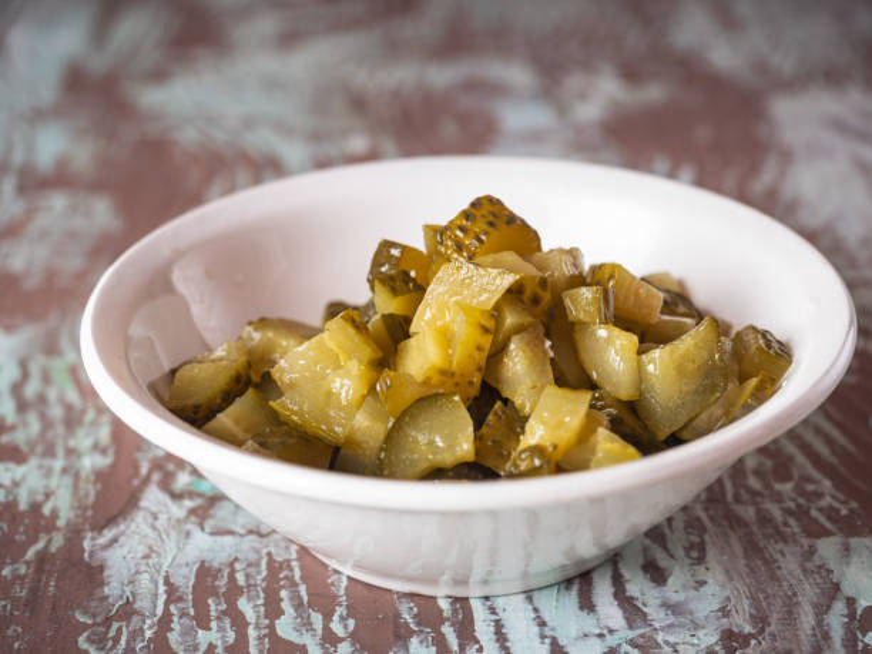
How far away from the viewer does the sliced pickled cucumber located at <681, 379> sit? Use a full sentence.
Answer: In this image, the depth of the sliced pickled cucumber located at <681, 379> is roughly 30.1 cm.
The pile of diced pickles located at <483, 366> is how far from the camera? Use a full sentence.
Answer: The camera is separated from the pile of diced pickles located at <483, 366> by 29.9 cm.
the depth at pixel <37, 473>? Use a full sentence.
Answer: The estimated depth of pixel <37, 473> from the camera is 35.7 cm.
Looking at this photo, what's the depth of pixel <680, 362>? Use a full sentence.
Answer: The camera is separated from pixel <680, 362> by 30.0 cm.
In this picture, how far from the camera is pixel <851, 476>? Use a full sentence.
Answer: The camera sees pixel <851, 476> at a depth of 34.9 cm.
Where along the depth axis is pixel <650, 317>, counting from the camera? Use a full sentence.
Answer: In camera coordinates, pixel <650, 317> has a depth of 31.9 cm.
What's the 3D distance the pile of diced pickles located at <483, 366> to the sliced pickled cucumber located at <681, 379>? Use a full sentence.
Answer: Between the pile of diced pickles located at <483, 366> and the sliced pickled cucumber located at <681, 379>, the distance is 3.9 cm.
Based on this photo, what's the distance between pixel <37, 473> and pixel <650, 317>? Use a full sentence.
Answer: The estimated distance from pixel <650, 317> to pixel <37, 473> is 14.6 cm.
